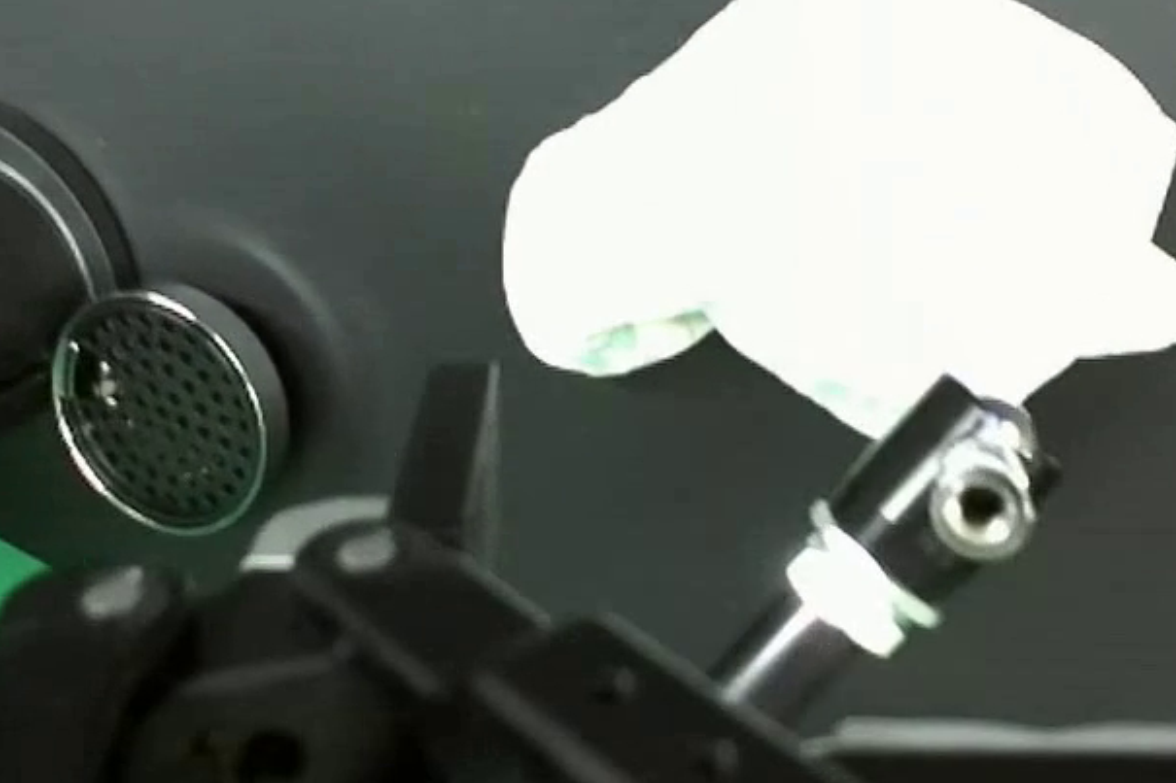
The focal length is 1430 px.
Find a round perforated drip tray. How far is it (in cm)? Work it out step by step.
Position in the image: (168, 407)
Endpoints: (131, 291), (211, 530)
Size in the image = sqrt((211 - 131)**2 + (530 - 291)**2) = 252 px
Actual size ~ 9.1 cm
Depth = focal length * actual size / size in the image = 1430 * 9.1 / 252 = 51.6 cm
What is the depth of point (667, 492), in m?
0.477
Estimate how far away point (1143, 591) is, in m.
0.429
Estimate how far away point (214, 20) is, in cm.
48.1
